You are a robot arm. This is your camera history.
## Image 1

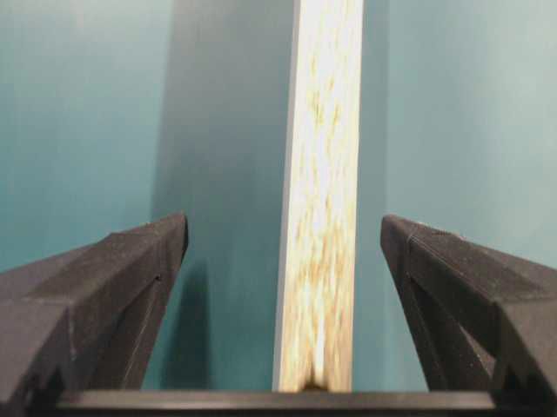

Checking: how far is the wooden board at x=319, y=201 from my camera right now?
Somewhere near 0.139m.
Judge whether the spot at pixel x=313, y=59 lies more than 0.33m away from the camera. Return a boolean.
False
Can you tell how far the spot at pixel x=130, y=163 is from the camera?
0.187m, roughly.
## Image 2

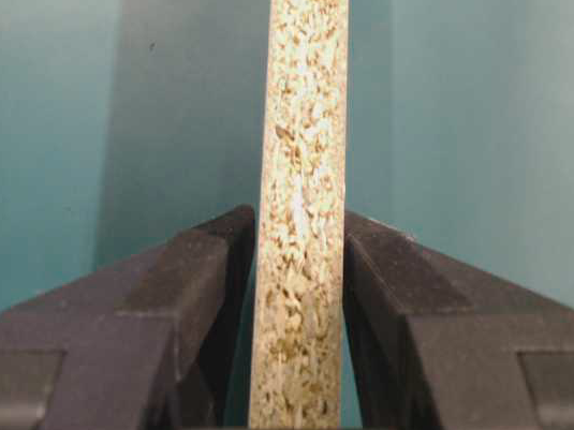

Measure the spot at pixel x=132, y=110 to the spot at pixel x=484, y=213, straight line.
Looks like 0.098m.
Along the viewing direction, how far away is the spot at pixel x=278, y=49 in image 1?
About 0.195m from the camera.
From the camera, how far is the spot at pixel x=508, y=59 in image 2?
Approximately 0.192m.
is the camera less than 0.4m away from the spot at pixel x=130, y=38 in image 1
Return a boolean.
True
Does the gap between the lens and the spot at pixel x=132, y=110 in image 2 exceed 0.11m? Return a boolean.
True
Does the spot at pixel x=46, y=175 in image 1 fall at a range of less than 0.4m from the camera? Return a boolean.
True
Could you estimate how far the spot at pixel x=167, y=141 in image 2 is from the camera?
It's roughly 0.182m from the lens.
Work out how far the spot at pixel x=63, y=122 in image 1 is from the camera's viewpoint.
Estimated at 0.188m.
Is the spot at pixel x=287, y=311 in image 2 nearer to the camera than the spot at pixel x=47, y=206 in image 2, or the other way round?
the spot at pixel x=287, y=311 in image 2
